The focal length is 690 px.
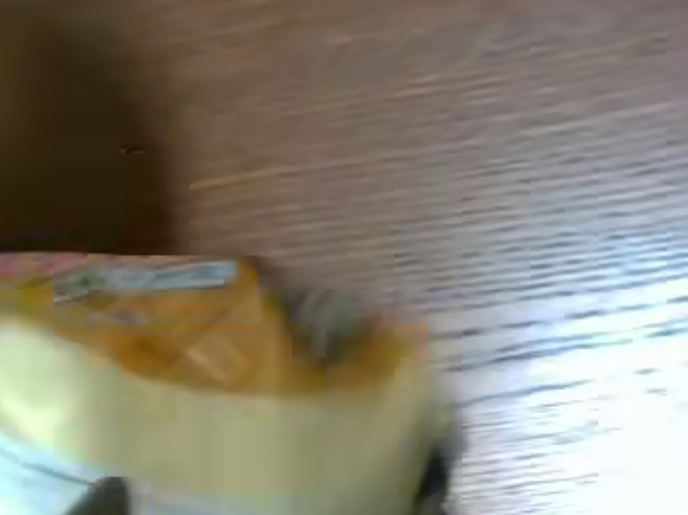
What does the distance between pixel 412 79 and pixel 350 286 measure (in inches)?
1.97

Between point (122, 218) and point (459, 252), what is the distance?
0.262ft

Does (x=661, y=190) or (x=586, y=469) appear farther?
(x=586, y=469)

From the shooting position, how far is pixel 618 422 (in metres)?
0.189

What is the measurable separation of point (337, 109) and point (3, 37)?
0.244 ft

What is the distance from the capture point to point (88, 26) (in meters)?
0.142

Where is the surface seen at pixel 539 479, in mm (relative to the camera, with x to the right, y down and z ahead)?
(52, 60, 194)

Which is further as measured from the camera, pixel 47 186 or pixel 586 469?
pixel 586 469

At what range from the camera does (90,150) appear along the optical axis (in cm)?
15.1

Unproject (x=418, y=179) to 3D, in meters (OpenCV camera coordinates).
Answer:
(0.016, -0.018, 0.161)

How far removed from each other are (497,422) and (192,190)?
0.099m

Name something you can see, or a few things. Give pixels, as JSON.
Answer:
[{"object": "packet", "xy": [3, 411]}]

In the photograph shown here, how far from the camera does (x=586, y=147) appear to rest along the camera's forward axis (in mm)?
162

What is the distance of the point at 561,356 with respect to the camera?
7.11 inches

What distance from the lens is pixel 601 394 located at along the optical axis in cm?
18.6

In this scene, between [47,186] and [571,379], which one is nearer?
[47,186]

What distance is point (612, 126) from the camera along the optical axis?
161 mm

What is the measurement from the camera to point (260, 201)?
0.523 feet
